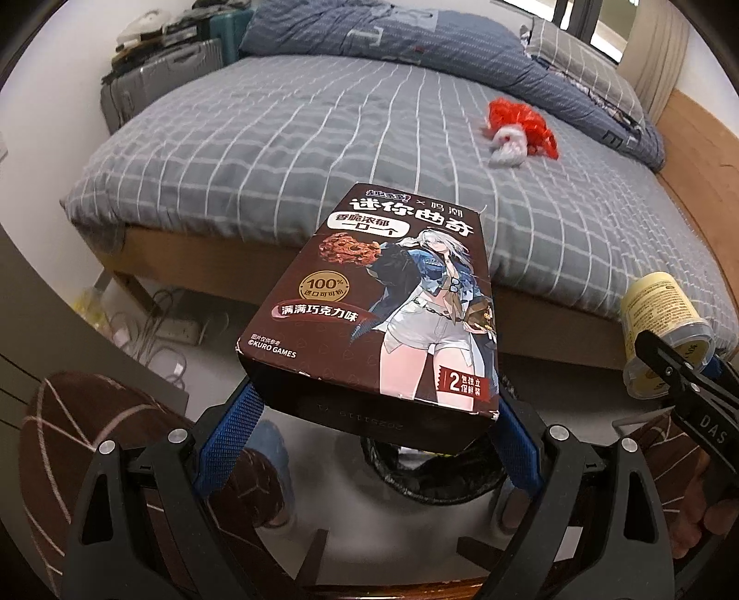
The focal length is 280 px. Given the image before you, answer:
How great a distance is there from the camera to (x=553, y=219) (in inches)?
11.31

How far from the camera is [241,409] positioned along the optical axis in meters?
0.090

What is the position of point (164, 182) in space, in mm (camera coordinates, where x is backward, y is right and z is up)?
(-282, -268, 160)

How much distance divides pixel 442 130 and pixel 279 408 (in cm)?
45.9

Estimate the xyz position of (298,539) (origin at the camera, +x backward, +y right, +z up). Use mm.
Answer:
(-468, -155, -539)

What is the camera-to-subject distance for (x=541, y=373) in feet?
2.389

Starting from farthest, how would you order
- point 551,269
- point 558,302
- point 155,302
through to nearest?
point 155,302 > point 558,302 > point 551,269

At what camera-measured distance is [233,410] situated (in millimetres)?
84

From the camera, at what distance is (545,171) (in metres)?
0.376

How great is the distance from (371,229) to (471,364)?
84 millimetres

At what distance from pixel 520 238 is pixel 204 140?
425mm

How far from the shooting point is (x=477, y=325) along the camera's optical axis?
0.331ft

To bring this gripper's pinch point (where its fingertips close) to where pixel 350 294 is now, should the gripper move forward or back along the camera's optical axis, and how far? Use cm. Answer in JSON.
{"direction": "back", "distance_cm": 2.4}

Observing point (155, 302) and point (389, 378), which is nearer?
point (389, 378)

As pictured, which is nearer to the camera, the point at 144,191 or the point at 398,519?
the point at 144,191

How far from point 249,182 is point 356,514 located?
670 mm

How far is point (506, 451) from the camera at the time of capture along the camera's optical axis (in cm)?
7.9

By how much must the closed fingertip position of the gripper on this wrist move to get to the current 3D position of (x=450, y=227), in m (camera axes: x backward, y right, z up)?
(-0.023, 0.048, 0.078)

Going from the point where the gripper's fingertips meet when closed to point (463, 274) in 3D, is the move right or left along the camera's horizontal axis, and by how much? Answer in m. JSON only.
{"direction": "right", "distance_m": 0.043}

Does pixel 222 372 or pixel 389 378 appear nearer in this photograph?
pixel 389 378

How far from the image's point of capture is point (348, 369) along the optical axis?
0.084 metres

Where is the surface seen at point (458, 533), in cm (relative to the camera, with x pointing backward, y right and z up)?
(-49.6, 22.5, -56.1)

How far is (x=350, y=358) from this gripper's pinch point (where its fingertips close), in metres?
0.047

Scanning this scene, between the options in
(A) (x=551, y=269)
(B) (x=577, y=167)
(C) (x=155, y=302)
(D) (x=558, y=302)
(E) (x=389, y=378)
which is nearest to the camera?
(E) (x=389, y=378)

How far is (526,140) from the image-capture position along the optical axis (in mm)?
355

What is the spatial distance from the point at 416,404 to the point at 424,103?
599 millimetres

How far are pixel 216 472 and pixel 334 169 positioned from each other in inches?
11.81
